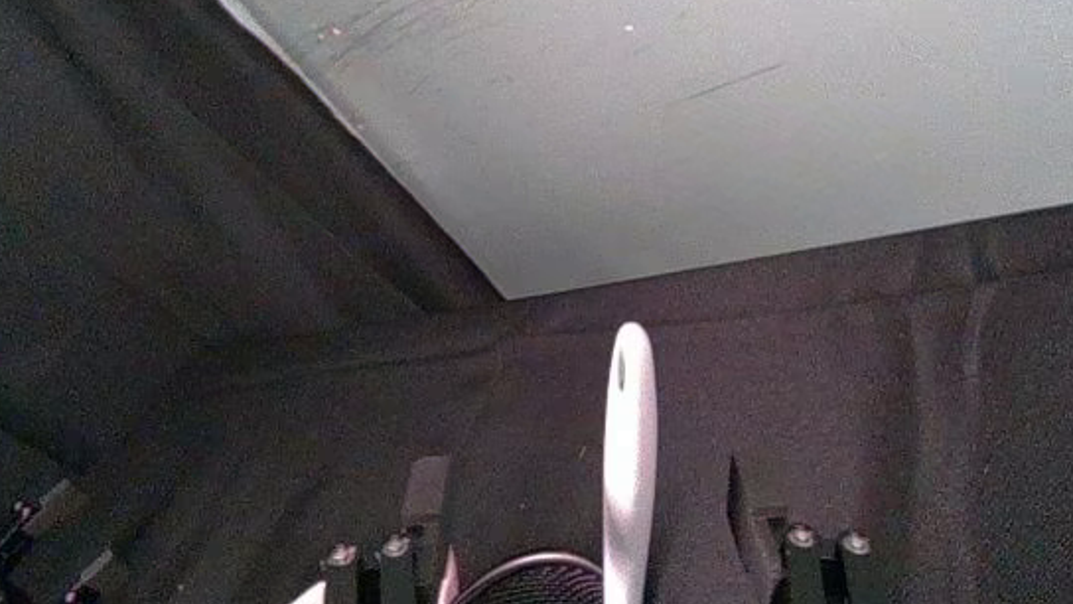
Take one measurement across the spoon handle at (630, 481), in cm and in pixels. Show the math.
Actual size ≈ 1.2 cm
Edge pixels: (602, 481), (655, 481)
Size in the image = 655 − 602 = 53 px
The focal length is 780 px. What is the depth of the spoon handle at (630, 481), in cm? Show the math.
Distance = focal length × actual size / size in the image = 780 × 1.2 / 53 = 17.7 cm
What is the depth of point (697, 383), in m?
0.393
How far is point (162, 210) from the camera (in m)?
0.917
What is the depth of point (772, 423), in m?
0.350
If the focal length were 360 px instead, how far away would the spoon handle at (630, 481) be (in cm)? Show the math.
Distance = focal length × actual size / size in the image = 360 × 1.2 / 53 = 8.2 cm
